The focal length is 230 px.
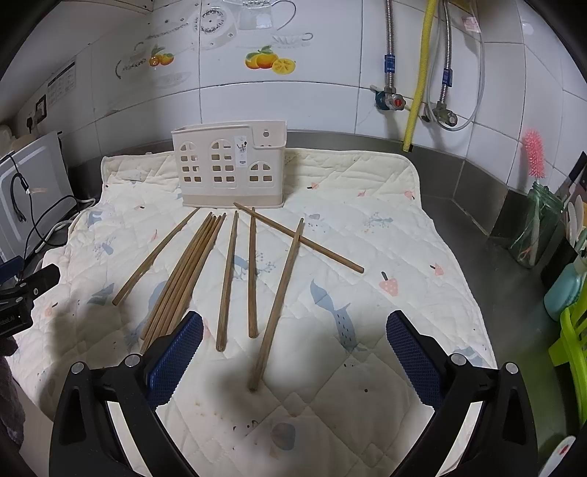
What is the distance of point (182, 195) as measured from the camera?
0.42 metres

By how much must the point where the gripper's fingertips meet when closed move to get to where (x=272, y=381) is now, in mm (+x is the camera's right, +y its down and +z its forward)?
(-18, 73, 36)

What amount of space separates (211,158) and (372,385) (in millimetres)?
368

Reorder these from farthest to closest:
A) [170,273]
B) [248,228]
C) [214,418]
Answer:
[248,228]
[170,273]
[214,418]

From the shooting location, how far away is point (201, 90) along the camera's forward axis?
36.0 cm

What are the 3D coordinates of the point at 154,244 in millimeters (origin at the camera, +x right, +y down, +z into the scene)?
(-212, -8, 302)

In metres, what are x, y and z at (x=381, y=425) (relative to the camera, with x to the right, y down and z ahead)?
(0.070, 0.139, 0.128)

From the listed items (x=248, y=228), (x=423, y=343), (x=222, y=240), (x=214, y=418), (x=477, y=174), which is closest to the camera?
(x=423, y=343)

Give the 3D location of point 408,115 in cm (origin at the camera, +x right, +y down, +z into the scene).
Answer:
(25.9, -30.0, 39.2)

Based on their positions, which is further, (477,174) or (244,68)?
(477,174)

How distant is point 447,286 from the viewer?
0.804ft

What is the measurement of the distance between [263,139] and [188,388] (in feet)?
1.24

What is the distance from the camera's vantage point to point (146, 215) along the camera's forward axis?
0.37 metres

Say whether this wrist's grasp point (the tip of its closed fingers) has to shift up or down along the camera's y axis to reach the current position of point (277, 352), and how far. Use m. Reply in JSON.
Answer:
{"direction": "down", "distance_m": 0.055}

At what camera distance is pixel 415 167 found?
447 millimetres

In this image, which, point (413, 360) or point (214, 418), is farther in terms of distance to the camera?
point (214, 418)

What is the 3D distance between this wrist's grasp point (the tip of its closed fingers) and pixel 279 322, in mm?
91

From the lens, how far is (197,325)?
10.1 centimetres

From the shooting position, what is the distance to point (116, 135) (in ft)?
1.29

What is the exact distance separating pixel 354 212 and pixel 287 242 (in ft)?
0.48

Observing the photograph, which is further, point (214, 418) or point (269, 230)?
point (269, 230)

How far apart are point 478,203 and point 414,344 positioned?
527 millimetres

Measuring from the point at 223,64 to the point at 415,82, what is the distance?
0.41 meters

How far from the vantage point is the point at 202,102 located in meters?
0.38

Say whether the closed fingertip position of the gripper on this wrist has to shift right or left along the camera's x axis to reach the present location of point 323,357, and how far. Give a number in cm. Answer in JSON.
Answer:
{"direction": "right", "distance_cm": 2.6}

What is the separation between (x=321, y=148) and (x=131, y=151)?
450 mm

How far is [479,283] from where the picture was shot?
0.839 ft
